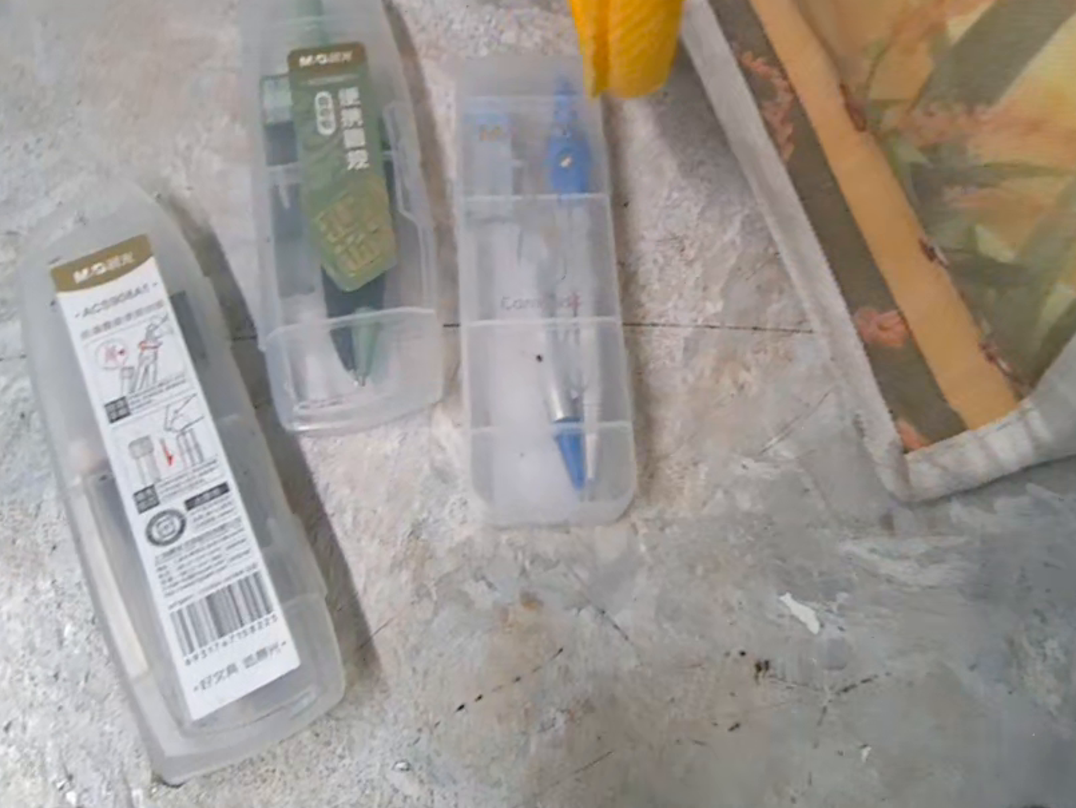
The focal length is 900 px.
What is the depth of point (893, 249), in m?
0.262
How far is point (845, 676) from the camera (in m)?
0.223
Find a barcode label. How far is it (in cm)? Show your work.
Pixel: (234, 608)
Opposite edges: (178, 636), (267, 594)
Size in pixels = sqrt((267 - 178)**2 + (636 - 594)**2) = 98 px
Real size ~ 2.1 cm
Distance = focal length * real size / size in pixels = 900 * 2.1 / 98 = 19.3 cm
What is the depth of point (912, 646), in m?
0.227
